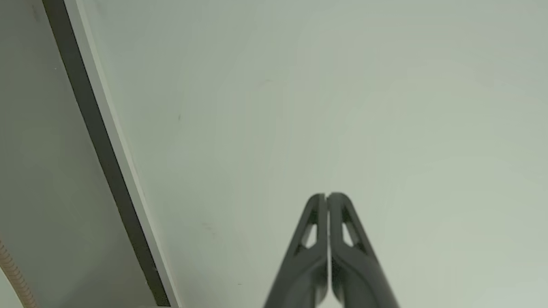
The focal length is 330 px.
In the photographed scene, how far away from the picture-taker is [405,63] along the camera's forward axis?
0.581 m

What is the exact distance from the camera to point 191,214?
0.819 meters

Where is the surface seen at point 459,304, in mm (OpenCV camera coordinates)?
(512, 418, 830)

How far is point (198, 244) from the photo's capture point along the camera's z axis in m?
0.865

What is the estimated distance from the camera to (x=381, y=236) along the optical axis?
2.514 ft

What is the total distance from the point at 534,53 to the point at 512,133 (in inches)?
6.06

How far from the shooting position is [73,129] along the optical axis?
0.707 metres

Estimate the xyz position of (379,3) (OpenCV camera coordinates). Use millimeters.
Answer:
(175, -250, 546)

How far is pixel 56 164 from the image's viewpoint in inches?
26.22

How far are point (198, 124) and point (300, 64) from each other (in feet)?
0.792

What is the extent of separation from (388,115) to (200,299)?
0.742 meters

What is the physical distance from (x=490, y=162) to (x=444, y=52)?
0.258 metres

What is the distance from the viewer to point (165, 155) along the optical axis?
75.1 cm

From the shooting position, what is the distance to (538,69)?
538 millimetres

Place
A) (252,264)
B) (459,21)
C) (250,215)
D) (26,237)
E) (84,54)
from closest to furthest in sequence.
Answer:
(459,21), (26,237), (84,54), (250,215), (252,264)

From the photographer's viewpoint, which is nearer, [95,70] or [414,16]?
[414,16]

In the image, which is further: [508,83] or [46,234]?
[46,234]

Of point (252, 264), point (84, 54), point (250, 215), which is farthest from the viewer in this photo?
point (252, 264)

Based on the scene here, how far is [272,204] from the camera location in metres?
0.772

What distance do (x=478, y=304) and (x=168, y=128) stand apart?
91.0 cm

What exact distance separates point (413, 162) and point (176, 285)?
2.388 feet

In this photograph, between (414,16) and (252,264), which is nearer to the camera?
(414,16)

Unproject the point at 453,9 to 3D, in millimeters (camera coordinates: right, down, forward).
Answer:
(296, -240, 527)
